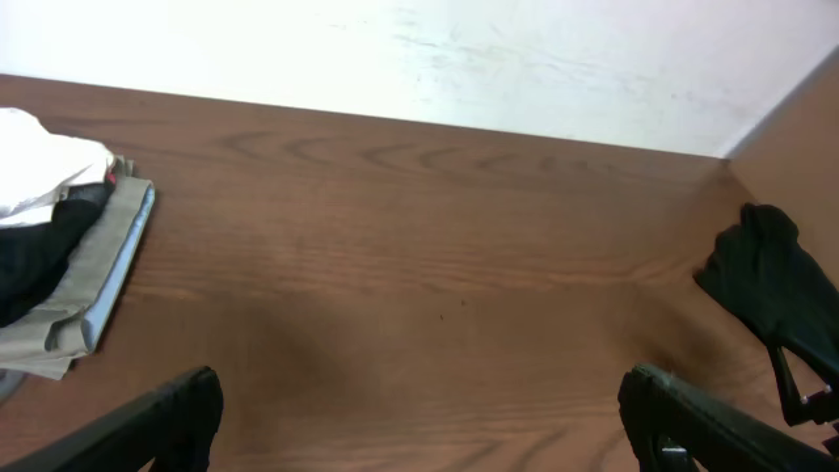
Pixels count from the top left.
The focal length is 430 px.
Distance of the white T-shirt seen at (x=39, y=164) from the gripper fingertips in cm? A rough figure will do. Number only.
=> 44
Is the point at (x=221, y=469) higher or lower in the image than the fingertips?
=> lower
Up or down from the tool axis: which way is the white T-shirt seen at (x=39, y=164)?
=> down
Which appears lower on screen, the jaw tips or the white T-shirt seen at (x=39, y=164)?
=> the jaw tips
